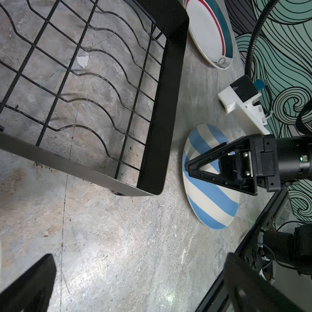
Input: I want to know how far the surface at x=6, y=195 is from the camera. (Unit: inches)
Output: 6.0
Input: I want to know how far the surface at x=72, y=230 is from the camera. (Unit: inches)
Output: 7.4
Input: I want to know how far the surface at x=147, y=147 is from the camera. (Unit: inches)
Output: 9.5
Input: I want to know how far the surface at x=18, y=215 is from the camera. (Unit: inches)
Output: 6.2
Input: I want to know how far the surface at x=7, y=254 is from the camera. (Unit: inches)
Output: 5.8
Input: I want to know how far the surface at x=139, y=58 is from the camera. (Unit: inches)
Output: 11.6
